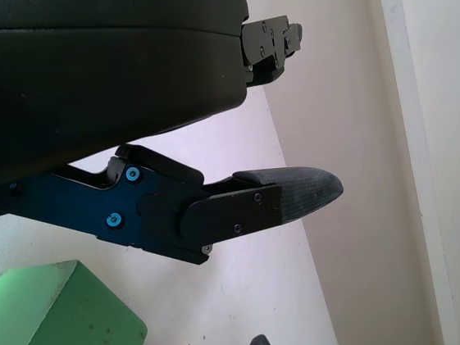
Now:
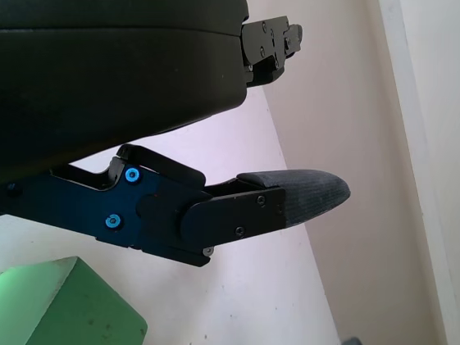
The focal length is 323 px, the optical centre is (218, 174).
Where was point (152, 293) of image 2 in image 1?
[152, 294]
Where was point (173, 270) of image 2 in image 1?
[172, 270]
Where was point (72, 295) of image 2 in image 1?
[72, 299]
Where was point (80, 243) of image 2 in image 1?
[80, 246]
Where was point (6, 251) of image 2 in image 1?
[5, 252]
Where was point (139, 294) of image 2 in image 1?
[138, 295]
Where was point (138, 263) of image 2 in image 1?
[138, 264]
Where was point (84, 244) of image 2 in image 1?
[83, 247]
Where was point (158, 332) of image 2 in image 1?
[157, 333]
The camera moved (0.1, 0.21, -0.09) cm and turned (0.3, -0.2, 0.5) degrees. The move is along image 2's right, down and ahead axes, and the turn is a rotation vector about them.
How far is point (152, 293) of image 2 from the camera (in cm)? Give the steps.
In image 1: (152, 294)
Lens distortion: small
Without the rotation = (152, 294) rotated by (-0.3, 0.2, -0.5) degrees = (154, 296)
Parallax in y = 296 - 293 = 3 px, too small to triangulate
Depth by eye ≈ 20.3 cm
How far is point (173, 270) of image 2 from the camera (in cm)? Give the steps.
In image 1: (172, 270)
Lens distortion: small
Without the rotation = (172, 270) rotated by (-0.3, 0.2, -0.5) degrees = (174, 272)
Parallax in y = 272 - 270 = 2 px, too small to triangulate
Depth by eye ≈ 22.5 cm
